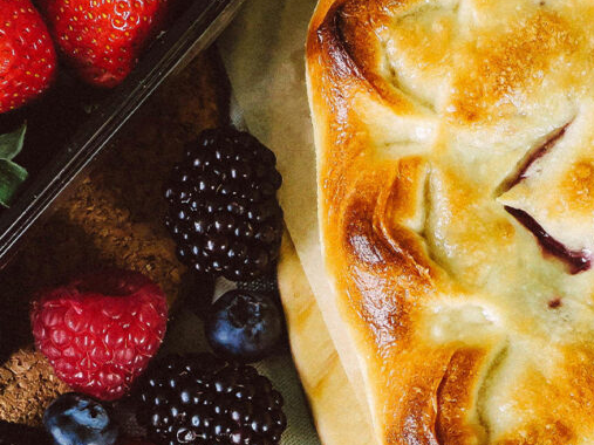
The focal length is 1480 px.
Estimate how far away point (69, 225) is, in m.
0.299
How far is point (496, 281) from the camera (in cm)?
25.9
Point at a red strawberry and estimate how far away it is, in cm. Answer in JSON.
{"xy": [104, 1], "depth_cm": 27.4}
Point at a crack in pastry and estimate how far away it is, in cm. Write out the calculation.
Position in the image: (552, 242)
Edge pixels: (505, 206), (588, 268)
Apparent size = sqrt((588 - 505)**2 + (268 - 206)**2) = 104 px
True size ~ 1.8 cm
Depth = focal length * true size / apparent size = 1480 * 1.8 / 104 = 25.6 cm
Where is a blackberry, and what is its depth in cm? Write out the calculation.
Position in the image: (226, 205)
Edge pixels: (219, 128), (232, 279)
Apparent size = sqrt((232 - 219)**2 + (279 - 128)**2) = 152 px
True size ~ 2.9 cm
Depth = focal length * true size / apparent size = 1480 * 2.9 / 152 = 28.2 cm
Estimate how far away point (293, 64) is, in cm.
29.9
